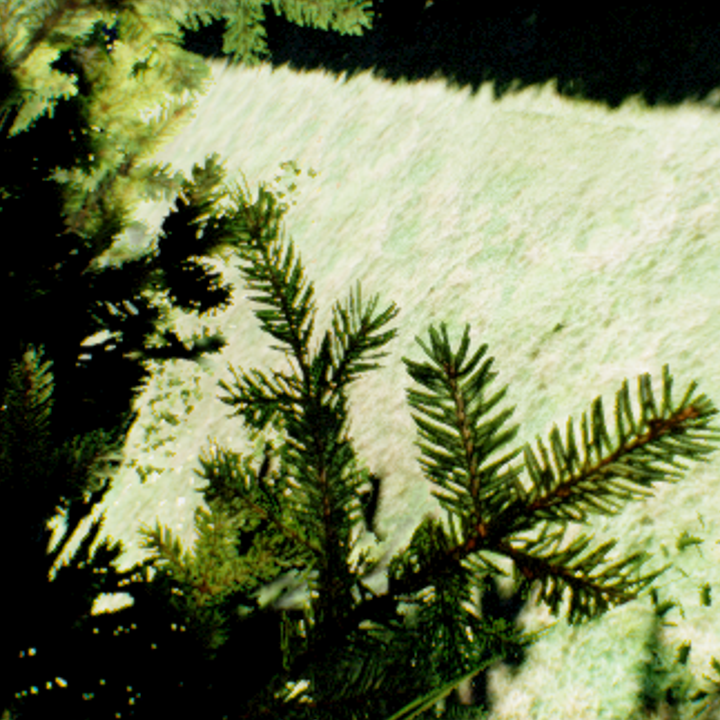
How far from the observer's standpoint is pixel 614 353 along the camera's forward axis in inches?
166

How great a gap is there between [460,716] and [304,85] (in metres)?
10.8

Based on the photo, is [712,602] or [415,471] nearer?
[712,602]

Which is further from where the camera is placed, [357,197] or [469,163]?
[357,197]

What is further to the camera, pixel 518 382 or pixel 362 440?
pixel 362 440

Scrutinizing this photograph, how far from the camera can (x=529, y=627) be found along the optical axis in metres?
3.82

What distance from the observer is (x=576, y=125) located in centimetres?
561

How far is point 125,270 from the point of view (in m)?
3.67

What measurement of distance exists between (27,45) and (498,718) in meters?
3.96

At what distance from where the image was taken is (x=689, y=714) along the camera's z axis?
298cm

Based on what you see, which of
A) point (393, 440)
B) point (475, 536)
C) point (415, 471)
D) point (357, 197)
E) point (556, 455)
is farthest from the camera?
point (357, 197)

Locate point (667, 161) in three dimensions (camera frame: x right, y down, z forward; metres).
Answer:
(2.12, -1.36, 4.60)

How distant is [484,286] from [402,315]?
979 millimetres

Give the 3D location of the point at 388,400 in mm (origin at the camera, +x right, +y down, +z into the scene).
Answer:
(275, 316, 5846)

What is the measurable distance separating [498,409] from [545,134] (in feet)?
8.58

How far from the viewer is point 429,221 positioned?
6.73 meters

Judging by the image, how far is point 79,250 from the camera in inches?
143

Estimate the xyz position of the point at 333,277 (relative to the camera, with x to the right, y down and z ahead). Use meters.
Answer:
(-0.24, -0.90, 7.74)

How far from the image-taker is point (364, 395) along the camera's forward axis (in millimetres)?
6160

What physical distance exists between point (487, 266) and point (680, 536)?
2.90 meters

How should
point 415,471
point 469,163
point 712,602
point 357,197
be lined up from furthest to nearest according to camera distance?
point 357,197 → point 469,163 → point 415,471 → point 712,602

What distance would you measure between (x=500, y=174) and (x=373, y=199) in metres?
2.08

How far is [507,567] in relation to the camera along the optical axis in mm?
4120
